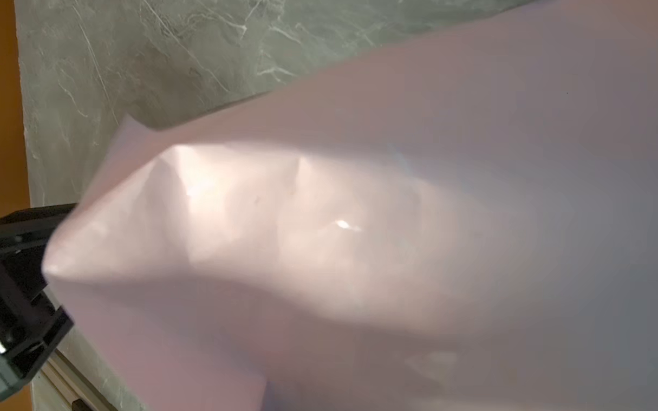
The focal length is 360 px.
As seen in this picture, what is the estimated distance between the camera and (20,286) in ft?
0.46

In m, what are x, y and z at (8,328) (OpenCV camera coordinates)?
(-0.134, 0.048, 0.127)

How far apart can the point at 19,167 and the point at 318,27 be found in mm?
518

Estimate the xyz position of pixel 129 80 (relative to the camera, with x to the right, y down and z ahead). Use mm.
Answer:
(-175, -102, 297)

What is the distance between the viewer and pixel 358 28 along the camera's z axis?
189mm

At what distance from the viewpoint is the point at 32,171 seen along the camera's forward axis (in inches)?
17.50

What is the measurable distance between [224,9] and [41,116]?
0.35 m

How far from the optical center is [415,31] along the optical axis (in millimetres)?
176

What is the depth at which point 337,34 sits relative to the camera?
19.4 centimetres

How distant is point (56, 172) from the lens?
400mm

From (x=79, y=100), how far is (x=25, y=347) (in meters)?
0.30

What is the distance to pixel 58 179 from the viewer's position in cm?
39.6

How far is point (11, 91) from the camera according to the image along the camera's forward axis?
0.44 m

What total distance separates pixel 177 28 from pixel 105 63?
0.375 ft

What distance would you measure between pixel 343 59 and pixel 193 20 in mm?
126

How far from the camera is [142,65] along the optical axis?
0.933 ft

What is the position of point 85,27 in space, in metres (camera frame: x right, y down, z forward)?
(-0.241, -0.166, 0.331)
